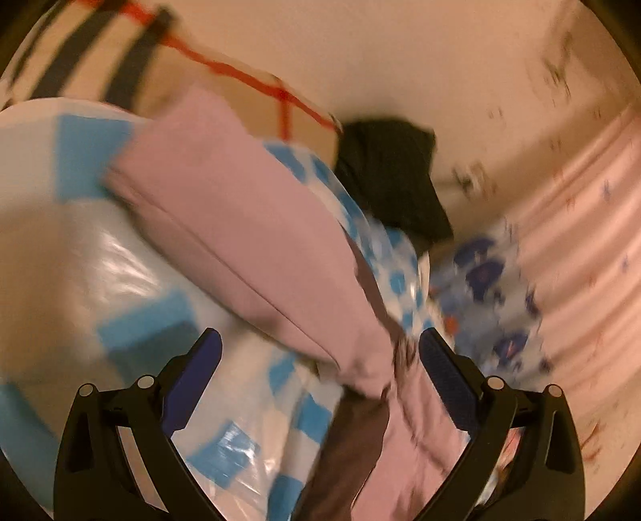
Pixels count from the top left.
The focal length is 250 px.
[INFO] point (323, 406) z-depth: 26.8cm
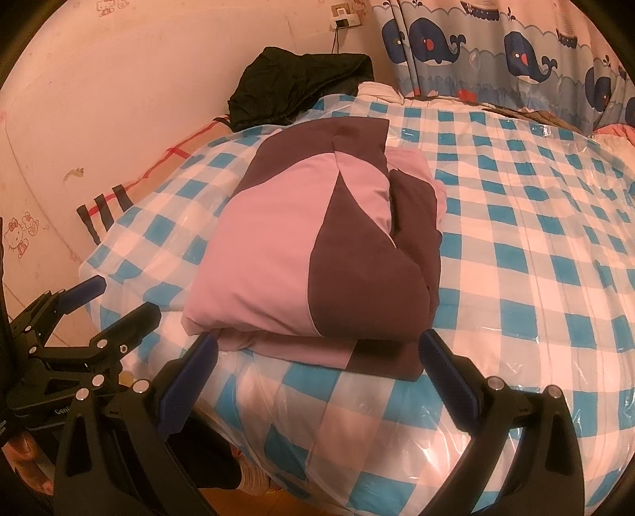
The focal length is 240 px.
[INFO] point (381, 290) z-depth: 15.2cm
